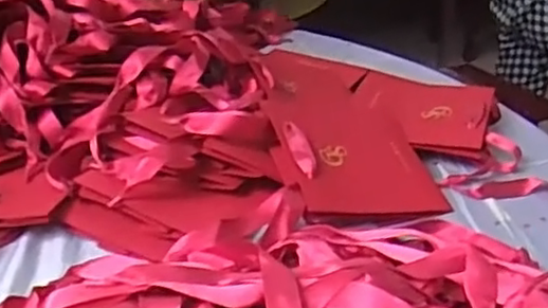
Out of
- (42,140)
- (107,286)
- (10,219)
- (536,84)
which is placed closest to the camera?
(107,286)

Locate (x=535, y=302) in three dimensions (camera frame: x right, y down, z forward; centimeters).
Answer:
(16.1, 9.1, 43.8)

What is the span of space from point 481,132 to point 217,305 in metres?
0.35

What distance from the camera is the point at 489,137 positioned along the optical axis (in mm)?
673

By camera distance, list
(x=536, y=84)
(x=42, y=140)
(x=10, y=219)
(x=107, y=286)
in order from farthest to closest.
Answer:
(x=536, y=84)
(x=42, y=140)
(x=10, y=219)
(x=107, y=286)

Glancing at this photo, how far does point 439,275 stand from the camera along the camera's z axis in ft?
1.50

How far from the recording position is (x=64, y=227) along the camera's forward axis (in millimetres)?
591

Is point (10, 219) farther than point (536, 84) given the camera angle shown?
No

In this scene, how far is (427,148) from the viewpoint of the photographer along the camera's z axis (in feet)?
2.22

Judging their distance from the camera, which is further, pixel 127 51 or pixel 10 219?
pixel 127 51

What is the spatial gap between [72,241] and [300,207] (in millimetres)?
185

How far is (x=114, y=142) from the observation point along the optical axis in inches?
24.96

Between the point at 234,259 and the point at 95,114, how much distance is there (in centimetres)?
23.7

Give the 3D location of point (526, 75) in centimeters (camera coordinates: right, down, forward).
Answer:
(62.5, -19.3, 173.9)

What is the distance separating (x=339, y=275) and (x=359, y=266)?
15 mm

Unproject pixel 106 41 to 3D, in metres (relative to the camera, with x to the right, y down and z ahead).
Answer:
(-0.165, -0.110, 0.711)

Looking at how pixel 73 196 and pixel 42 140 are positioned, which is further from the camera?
pixel 42 140

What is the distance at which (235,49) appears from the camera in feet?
2.47

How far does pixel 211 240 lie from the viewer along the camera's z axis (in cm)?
53.8

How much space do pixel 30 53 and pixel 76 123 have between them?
0.08 meters

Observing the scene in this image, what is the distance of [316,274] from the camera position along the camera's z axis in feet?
1.48

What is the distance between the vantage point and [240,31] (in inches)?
39.77

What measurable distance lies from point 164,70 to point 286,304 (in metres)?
0.34
